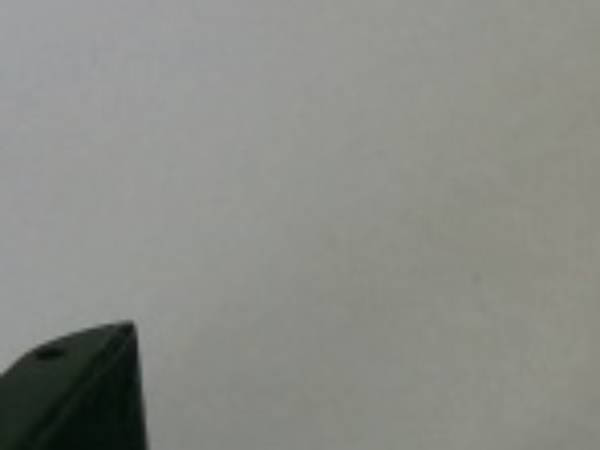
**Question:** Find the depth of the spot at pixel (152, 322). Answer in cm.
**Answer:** 19.2 centimetres

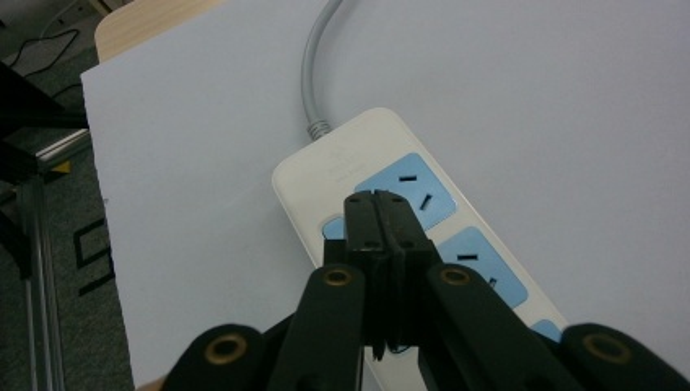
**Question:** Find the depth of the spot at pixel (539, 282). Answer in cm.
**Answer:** 16.0 centimetres

